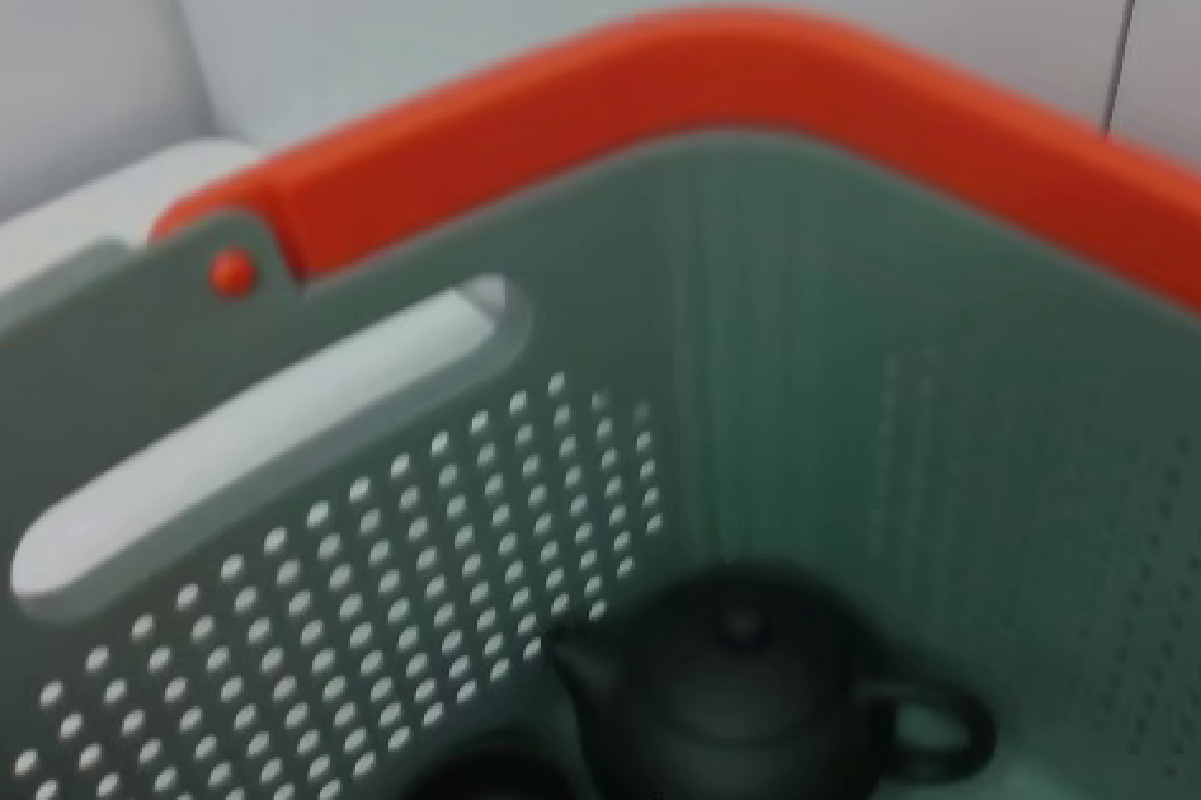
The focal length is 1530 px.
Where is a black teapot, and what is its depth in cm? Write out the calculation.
Location: (737, 712)
Edges: (593, 776), (885, 658)
Span in the image = sqrt((885 - 593)**2 + (776 - 658)**2) = 315 px
Actual span ~ 8.0 cm
Distance from the camera = focal length * actual span / span in the image = 1530 * 8.0 / 315 = 38.9 cm
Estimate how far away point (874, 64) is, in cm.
31.3
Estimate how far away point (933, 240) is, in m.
0.33
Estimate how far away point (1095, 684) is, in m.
0.37
